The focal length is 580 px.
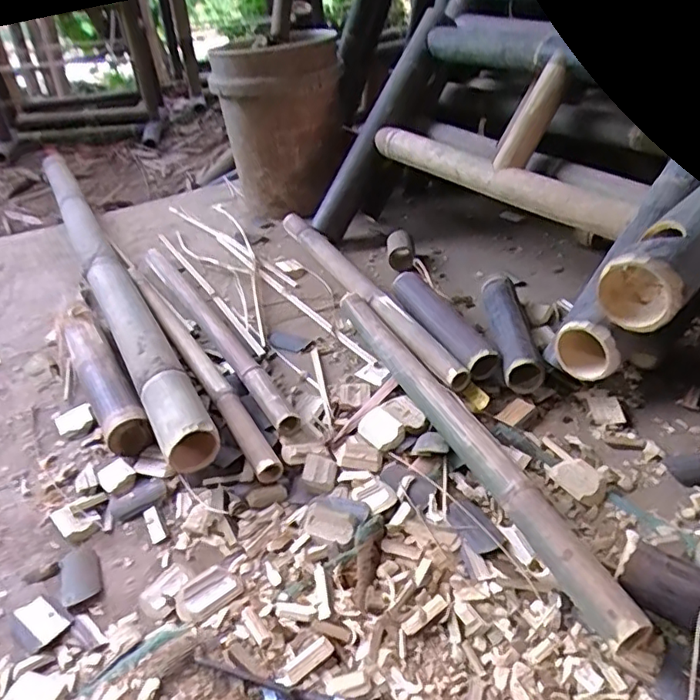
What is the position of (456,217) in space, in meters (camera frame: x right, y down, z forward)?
(0.232, -0.289, 1.264)

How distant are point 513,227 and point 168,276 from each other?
27.65 inches

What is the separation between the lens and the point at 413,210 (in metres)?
1.316

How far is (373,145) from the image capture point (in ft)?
3.734

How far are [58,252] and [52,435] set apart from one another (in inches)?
22.45

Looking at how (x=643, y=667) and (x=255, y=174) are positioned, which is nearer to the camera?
(x=643, y=667)

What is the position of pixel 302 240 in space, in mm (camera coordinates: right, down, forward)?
(-95, -219, 1152)

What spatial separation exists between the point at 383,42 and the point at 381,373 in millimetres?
1254

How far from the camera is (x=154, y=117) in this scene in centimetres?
250.2

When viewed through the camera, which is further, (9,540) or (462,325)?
(462,325)

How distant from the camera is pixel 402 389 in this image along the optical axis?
0.817 meters

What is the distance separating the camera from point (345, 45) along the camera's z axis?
154.0cm

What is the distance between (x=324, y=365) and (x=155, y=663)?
1.551 feet

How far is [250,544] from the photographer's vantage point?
653 mm

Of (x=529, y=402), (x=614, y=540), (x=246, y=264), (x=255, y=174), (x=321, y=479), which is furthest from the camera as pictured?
(x=255, y=174)

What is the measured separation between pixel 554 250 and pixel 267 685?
35.78 inches

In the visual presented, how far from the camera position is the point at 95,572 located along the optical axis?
0.637 meters

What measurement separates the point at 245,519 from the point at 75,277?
72.9cm

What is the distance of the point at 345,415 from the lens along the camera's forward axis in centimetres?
79.7

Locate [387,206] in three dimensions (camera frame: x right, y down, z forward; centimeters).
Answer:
(8.5, -32.3, 130.7)

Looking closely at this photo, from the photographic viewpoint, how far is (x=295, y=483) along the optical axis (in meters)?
0.708

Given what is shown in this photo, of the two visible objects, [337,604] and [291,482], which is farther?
[291,482]

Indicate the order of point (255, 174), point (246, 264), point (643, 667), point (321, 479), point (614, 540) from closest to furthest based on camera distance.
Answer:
point (643, 667)
point (614, 540)
point (321, 479)
point (246, 264)
point (255, 174)
